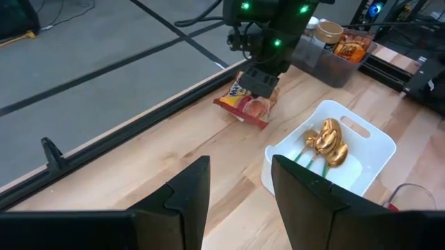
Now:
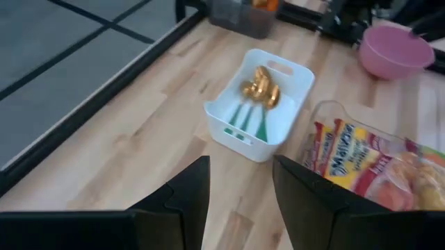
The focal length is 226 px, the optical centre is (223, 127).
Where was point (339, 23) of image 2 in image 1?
[432, 89]
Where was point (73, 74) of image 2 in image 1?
[142, 74]
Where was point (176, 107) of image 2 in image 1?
[233, 139]
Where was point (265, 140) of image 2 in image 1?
hidden
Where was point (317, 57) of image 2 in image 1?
[398, 122]
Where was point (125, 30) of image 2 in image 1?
[198, 46]
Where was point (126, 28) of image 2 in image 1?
[199, 44]
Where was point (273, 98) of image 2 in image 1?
[339, 156]
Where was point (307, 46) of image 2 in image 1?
[387, 107]
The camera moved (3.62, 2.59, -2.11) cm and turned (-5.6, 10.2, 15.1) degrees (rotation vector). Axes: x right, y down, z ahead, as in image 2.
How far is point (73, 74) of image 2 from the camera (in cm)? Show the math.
Match in image 1: (142, 74)
Lens distortion: small
With the camera's turn undone = (142, 74) rotated by (5.6, -10.2, -15.1) degrees = (75, 76)
Parallax in x = 75 - 73 = 2 px, too small to triangulate
Depth by eye ≈ 170.6 cm
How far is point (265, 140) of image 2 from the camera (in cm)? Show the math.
Match in image 1: hidden, so can't triangulate
Depth by eye ≈ 41.9 cm
